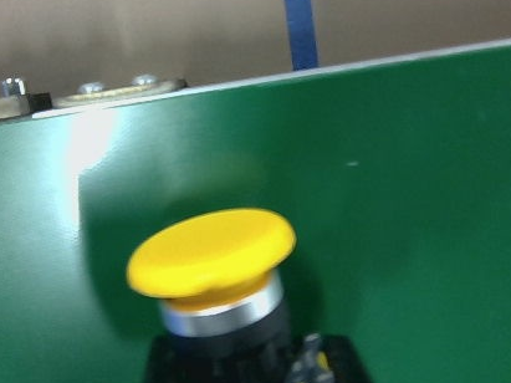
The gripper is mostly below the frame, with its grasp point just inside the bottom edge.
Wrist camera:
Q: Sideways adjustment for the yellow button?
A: 1.3 cm to the left
